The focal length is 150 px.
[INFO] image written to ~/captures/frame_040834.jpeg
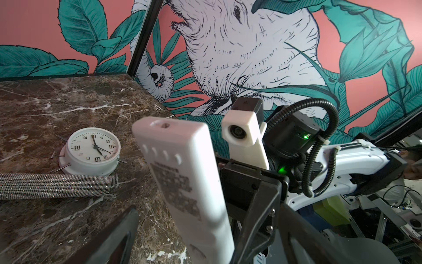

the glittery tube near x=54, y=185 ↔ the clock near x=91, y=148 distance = 9.1 centimeters
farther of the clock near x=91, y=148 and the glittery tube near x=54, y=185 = the clock
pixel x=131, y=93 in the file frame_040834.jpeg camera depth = 63.8 centimeters
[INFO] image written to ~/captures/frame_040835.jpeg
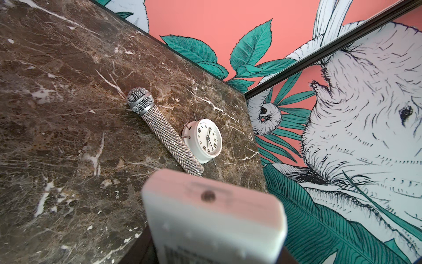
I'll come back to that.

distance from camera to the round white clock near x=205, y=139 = 39.9 centimeters
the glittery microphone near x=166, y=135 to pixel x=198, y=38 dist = 36.3 centimeters
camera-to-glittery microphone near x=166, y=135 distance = 32.4 centimeters
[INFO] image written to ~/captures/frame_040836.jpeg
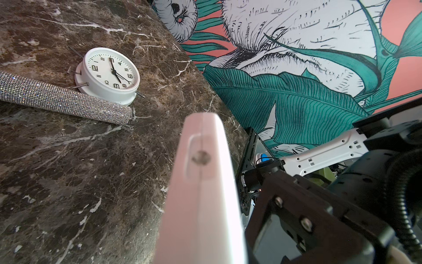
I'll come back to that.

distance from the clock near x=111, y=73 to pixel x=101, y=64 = 2.2 centimeters
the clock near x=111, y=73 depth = 30.8 centimeters
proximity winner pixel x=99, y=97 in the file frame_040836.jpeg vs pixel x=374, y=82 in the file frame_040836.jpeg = pixel x=99, y=97 in the file frame_040836.jpeg
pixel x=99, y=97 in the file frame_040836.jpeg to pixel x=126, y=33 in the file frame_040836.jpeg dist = 26.9 centimeters
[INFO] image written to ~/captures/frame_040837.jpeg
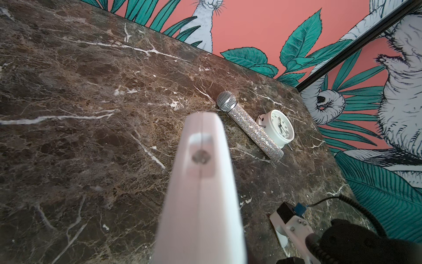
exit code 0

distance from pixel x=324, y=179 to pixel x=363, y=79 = 46.9 centimeters
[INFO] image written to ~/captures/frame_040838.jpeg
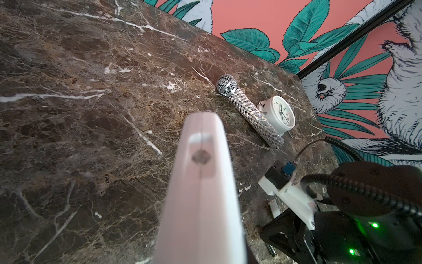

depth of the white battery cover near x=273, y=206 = 32.7 centimeters
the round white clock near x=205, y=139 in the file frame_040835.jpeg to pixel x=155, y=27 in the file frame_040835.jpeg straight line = 35.8 centimeters
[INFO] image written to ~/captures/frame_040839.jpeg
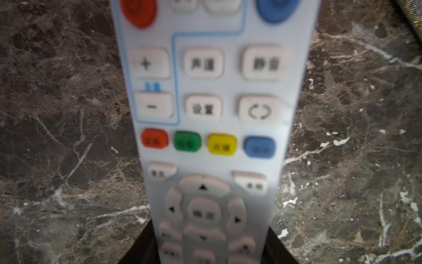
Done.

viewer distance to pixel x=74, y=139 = 15.5 centimeters
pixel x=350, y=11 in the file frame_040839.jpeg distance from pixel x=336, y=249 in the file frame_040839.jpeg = 27.4 centimeters
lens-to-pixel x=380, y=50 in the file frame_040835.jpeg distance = 52.5 centimeters
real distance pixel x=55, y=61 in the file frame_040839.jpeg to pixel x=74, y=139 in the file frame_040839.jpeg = 7.5 centimeters
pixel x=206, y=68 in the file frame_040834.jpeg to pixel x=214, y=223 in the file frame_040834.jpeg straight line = 65.0 centimeters
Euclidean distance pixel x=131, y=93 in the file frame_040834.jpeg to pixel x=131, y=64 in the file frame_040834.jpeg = 20.8 centimeters
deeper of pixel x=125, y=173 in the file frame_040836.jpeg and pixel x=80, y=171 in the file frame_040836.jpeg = pixel x=125, y=173 in the file frame_040836.jpeg
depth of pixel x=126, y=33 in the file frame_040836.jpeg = 44.9 centimeters
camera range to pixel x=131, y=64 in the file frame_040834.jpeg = 75.3 centimeters
